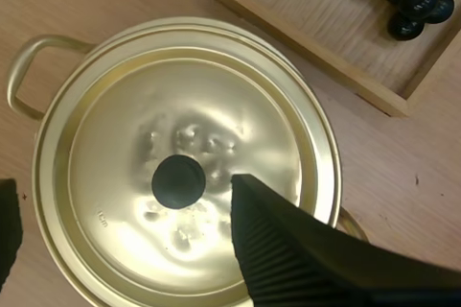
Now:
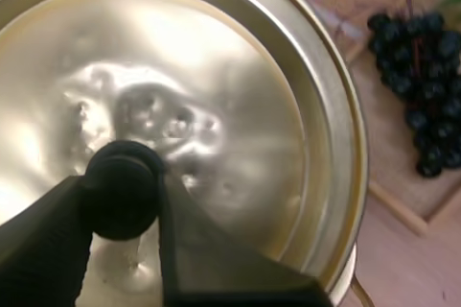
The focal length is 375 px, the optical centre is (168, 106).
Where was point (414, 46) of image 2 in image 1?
out of view
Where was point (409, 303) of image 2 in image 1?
[380, 198]
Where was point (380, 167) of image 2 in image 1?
[341, 34]
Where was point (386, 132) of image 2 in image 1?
out of view
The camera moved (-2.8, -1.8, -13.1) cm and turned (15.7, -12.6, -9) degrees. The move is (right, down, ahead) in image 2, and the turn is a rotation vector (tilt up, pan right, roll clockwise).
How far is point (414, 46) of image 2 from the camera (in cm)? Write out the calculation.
Match in image 1: out of view, so can't triangulate
Estimated depth ≈ 35.2 cm
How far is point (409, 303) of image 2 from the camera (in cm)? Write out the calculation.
Match in image 1: (380, 198)
Lens distortion: small
Without the rotation = (380, 198) rotated by (-15.7, 12.6, 9) degrees = (517, 402)
Disparity in x = 517 - 409 = 108 px
Pixels from centre = 517 - 168 = 349 px
Depth = (focal length · move right - pixels from centre · move ahead) / disparity = (375 · (-2.8) - 349 · (-13.1)) / 108 = (-1050 - (-4571.9)) / 108 = 3521.9 / 108 = 32.6 cm
